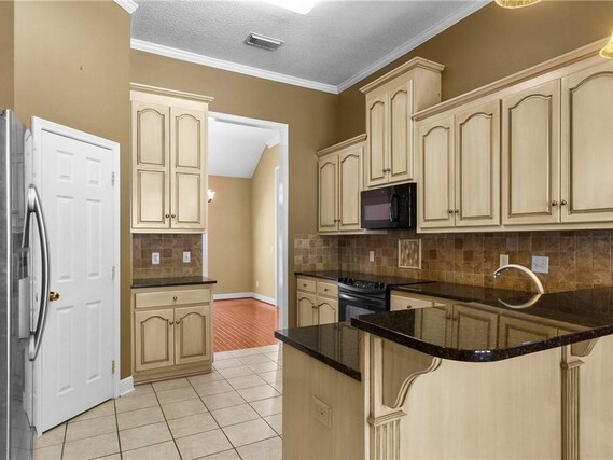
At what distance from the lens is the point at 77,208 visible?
2.85 metres

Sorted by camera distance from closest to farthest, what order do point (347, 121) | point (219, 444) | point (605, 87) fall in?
point (605, 87)
point (219, 444)
point (347, 121)

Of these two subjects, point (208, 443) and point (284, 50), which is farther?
point (284, 50)

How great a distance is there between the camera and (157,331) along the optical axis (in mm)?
3552

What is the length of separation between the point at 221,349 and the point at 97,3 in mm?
3518

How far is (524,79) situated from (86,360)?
11.7 ft

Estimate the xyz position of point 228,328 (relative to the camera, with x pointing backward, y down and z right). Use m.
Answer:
(-5.73, 1.41, -1.11)

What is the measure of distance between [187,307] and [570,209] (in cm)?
311

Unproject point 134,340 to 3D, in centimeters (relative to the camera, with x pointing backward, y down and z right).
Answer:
(-345, 95, -148)

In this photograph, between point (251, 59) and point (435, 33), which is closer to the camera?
point (435, 33)

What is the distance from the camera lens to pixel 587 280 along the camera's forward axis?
2371 mm

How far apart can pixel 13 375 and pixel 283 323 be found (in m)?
3.11

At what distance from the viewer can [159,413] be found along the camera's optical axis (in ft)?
9.54

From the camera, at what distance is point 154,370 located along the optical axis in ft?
11.6

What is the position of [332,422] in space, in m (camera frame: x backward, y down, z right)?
(-1.26, 0.61, 0.08)

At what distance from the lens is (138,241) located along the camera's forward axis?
3951 millimetres

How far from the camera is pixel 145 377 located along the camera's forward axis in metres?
3.49

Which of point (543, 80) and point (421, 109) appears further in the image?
point (421, 109)

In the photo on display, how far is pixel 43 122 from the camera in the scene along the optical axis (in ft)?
8.52

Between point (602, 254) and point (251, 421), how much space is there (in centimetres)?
249

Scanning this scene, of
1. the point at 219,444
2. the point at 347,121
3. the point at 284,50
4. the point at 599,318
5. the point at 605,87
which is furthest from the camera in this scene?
the point at 347,121

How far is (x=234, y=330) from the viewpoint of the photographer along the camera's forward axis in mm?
5597

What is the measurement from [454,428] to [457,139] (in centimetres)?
226
